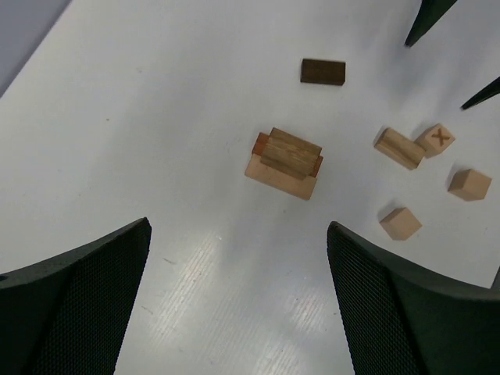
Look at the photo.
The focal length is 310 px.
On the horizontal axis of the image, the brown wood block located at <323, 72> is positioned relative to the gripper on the right.
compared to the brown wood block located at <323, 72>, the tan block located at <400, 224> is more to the right in this shot.
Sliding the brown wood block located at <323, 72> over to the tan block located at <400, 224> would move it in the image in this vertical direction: down.
